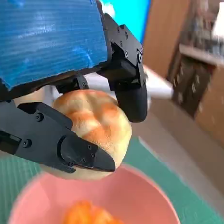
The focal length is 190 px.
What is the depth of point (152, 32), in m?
3.131
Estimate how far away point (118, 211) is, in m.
0.308
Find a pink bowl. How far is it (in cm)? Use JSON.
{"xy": [146, 205], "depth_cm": 28.5}
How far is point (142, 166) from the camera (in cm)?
46.7
